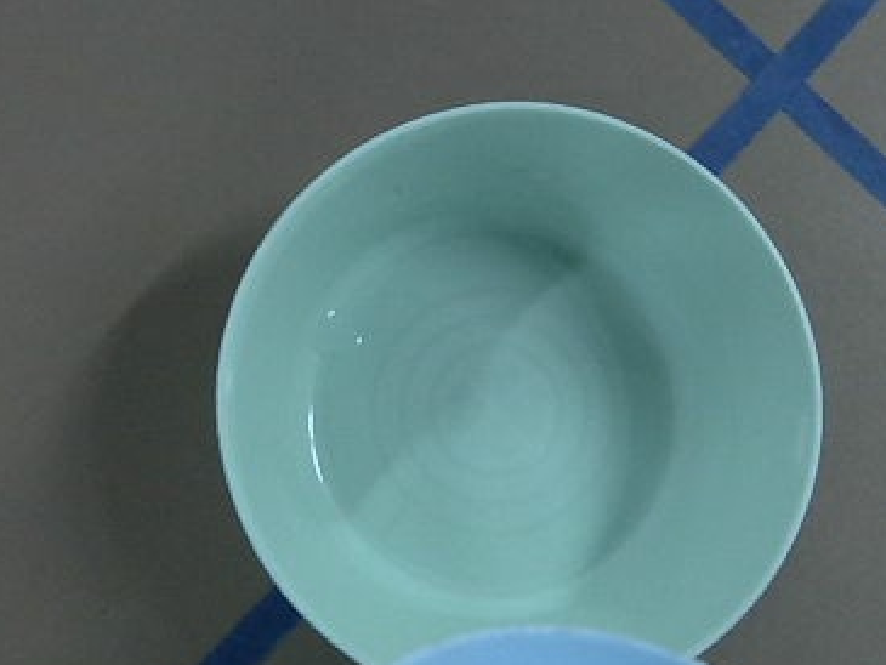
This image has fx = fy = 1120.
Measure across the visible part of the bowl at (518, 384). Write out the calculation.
True size: about 12.0 cm
Opposite edges: (216, 394), (817, 367)
Apparent size = sqrt((817 - 216)^2 + (394 - 367)^2) = 602 px
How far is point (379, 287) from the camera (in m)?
0.259
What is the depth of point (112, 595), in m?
0.250
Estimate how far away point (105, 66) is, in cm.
26.6
